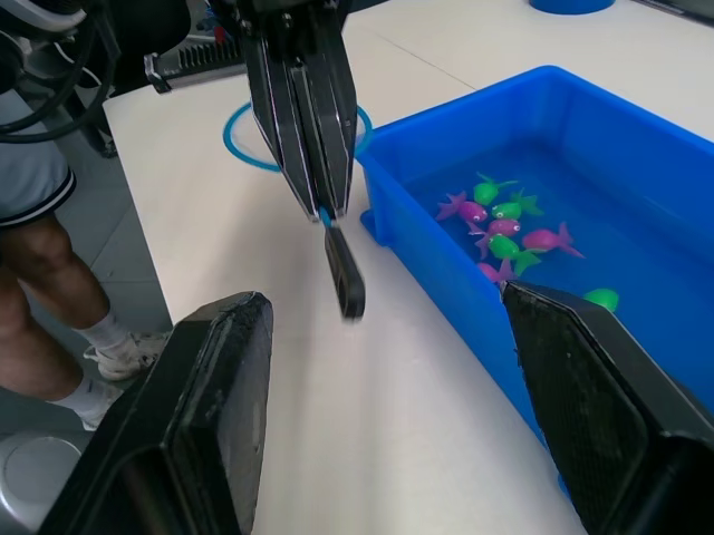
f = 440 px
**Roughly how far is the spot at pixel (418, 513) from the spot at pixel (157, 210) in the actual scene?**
14.5 inches

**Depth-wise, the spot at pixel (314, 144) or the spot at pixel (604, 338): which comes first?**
the spot at pixel (604, 338)

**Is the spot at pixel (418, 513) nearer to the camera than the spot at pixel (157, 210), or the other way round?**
the spot at pixel (418, 513)

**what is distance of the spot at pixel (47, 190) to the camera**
30.5 inches

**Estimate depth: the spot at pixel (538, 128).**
15.0 inches

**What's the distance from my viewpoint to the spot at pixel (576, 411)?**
2.7 inches

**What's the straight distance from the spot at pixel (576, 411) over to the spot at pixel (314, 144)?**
4.0 inches

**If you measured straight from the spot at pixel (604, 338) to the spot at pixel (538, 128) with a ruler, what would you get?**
14.2 inches

